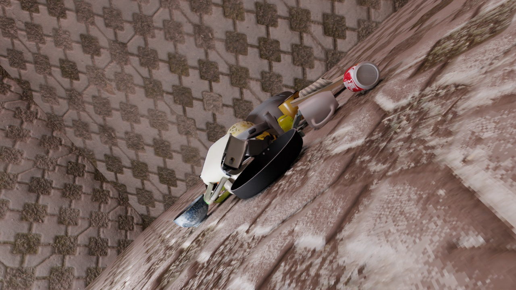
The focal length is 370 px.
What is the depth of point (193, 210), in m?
1.034
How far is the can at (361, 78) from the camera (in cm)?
87.5
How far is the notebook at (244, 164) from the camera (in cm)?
137.2
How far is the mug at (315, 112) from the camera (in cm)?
94.2
